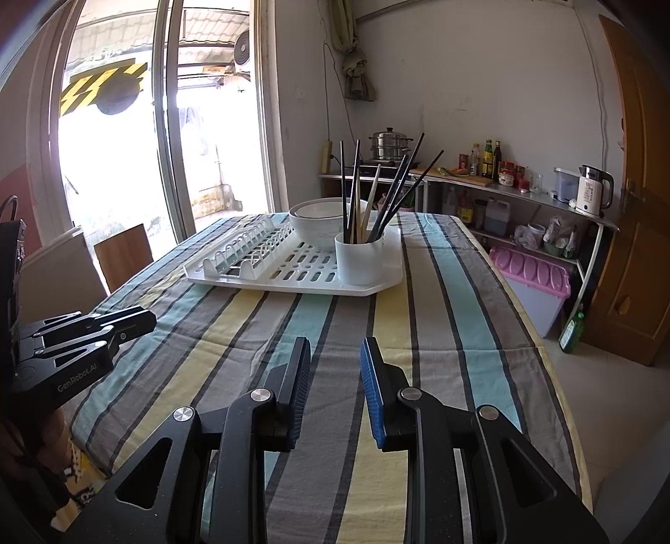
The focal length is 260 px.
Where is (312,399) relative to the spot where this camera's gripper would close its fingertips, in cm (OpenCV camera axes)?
(-2.0, 7.1, 8.8)

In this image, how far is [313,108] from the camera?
1.419 metres

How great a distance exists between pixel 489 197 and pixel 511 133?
1.538 feet

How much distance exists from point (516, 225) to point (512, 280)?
1.637 feet

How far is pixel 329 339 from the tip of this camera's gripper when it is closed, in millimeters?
161

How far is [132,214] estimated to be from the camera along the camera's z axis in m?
0.998

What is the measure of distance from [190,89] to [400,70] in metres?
2.500

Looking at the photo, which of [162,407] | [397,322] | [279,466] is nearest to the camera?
[279,466]

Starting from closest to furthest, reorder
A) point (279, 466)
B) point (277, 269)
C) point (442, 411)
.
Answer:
point (442, 411) → point (279, 466) → point (277, 269)

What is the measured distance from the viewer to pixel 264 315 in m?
0.331

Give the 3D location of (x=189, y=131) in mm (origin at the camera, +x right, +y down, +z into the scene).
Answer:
(-1696, -1770, 2322)

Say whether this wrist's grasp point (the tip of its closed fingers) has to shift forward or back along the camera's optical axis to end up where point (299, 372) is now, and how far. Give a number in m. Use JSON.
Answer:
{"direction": "back", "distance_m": 0.036}

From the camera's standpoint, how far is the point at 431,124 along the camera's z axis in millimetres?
1447

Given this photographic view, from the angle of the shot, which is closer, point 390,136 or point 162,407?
point 162,407

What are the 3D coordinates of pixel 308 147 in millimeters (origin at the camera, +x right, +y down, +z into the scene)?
(-161, -868, 1522)

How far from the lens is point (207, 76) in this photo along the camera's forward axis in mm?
2175

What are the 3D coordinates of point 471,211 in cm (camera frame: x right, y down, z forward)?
(87.3, -44.0, 142.1)

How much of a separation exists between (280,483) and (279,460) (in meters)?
0.021

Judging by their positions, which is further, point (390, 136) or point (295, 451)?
point (390, 136)

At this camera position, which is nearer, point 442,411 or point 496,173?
point 442,411

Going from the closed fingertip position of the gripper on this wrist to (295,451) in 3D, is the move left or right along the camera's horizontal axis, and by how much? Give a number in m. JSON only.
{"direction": "left", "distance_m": 0.031}

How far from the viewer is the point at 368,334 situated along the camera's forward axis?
11.45 inches

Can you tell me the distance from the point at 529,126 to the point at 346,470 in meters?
1.819

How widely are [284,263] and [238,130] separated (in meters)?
3.104

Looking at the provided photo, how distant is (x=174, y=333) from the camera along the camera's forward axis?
0.981ft

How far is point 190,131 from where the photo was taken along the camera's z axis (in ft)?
7.642

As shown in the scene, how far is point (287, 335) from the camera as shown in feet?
0.965
